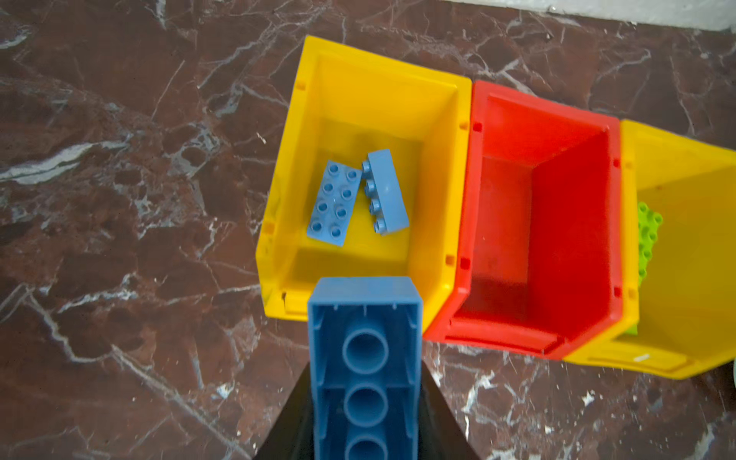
- Stitching this image onto the left end of a panorama, would the red bin at pixel (535,298) sit nearer the stitch line than the far edge?
- yes
- In a largest-first ranking, would it be wrong to place the red bin at pixel (535,298) behind the blue brick at pixel (331,213)?
- yes
- If one arm comes in from the left edge of the photo and another from the right, which arm is nearer to the red bin at pixel (535,298), left or right?
- right
